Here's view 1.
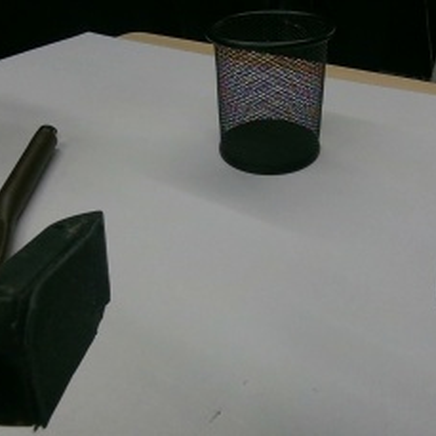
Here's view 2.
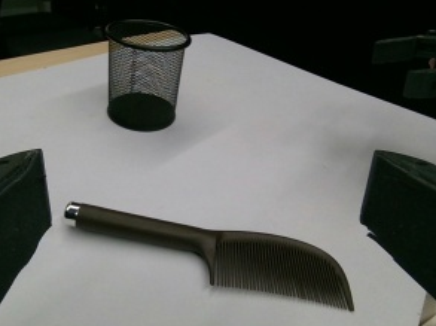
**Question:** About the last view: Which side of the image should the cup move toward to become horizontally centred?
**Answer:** Right

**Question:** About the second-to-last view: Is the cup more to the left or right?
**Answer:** Right

